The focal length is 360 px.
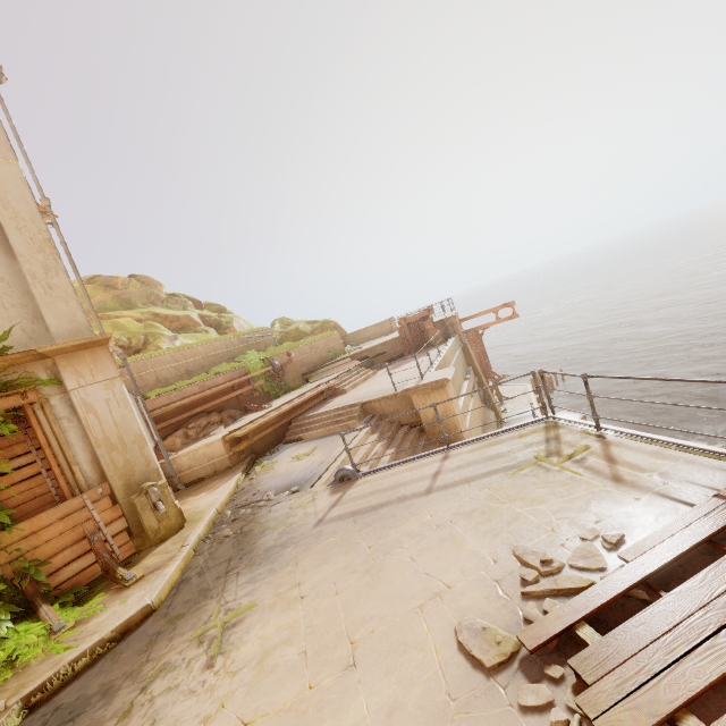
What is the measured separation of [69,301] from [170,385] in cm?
728

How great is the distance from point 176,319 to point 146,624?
22026 millimetres

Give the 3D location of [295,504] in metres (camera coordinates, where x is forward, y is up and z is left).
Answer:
(7.57, -2.94, 1.41)

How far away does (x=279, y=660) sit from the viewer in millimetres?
3820

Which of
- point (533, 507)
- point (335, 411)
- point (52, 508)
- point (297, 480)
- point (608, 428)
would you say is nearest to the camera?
point (533, 507)

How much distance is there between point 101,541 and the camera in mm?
7023

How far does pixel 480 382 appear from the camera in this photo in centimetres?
2175

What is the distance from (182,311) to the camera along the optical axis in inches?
1040

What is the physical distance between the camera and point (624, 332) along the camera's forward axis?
4047cm

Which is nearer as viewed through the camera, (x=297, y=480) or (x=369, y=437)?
(x=297, y=480)

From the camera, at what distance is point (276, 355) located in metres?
17.6

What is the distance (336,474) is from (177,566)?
10.6ft

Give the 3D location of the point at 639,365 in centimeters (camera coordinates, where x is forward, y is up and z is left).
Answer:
(2950, -23, -2245)

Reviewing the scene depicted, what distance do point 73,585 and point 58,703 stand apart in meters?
2.84

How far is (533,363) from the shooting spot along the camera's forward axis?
136 ft

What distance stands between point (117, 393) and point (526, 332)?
63.8 metres

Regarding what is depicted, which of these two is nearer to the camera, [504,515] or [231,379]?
[504,515]

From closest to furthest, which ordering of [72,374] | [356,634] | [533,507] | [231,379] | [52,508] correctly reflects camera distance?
[356,634] < [533,507] < [52,508] < [72,374] < [231,379]

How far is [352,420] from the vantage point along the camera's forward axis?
12.2 meters

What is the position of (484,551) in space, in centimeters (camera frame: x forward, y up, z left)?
(430, -224, -144)

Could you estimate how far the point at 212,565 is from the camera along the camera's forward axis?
630cm

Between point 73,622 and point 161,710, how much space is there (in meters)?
3.12

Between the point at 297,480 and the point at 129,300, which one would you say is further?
the point at 129,300
